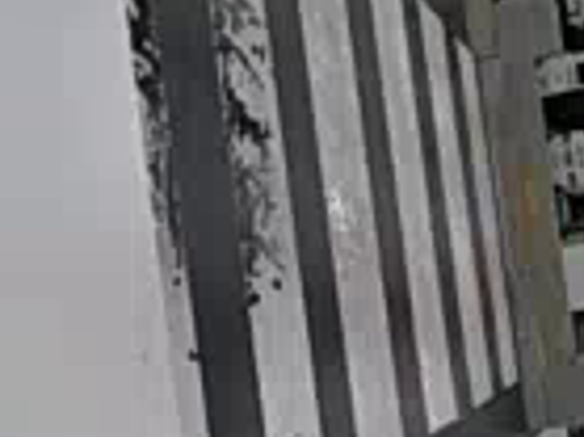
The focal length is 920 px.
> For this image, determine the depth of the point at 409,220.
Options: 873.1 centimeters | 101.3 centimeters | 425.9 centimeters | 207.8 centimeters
425.9 centimeters
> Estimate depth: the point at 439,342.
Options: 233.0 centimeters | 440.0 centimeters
440.0 centimeters
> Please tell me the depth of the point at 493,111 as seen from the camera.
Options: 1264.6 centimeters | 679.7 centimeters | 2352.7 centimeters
679.7 centimeters
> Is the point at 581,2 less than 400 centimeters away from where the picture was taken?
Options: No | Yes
No
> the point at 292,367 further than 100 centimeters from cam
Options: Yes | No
Yes
